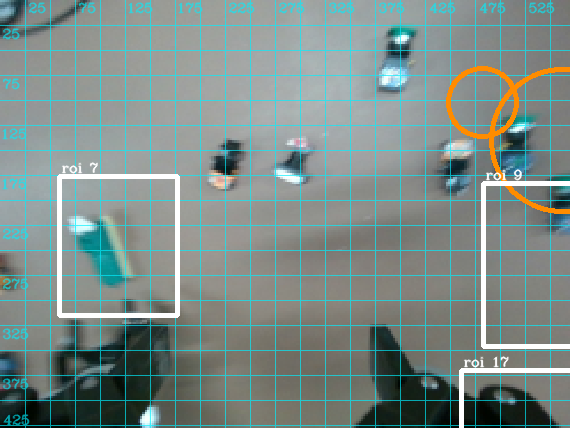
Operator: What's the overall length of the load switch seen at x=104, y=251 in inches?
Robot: 4.8
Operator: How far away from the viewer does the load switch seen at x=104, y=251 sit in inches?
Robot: 23.3
